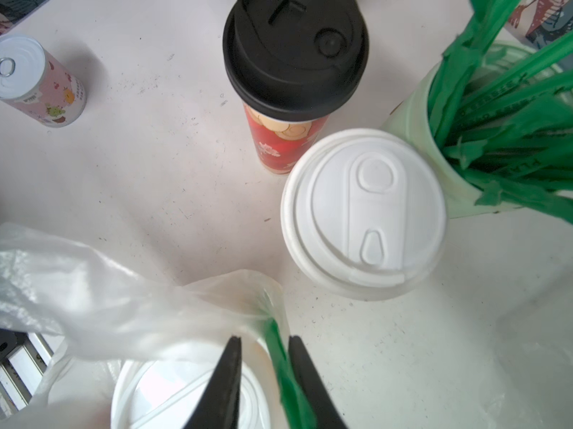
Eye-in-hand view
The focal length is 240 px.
> The straw cup at (417, 122) vs. the loose black-lid cup at (295, 55): which is farther from the gripper fingertips?
straw cup
> Which side of the straw cup at (417, 122) is the green straw at (282, 367) on in the image, left or right?
left
> Within the camera frame, is the straw cup at (417, 122) situated up or down from the green straw at (282, 367)?
up
> Is the green straw at (282, 367) closer to the camera or farther from it than the loose black-lid cup at (295, 55)?
closer
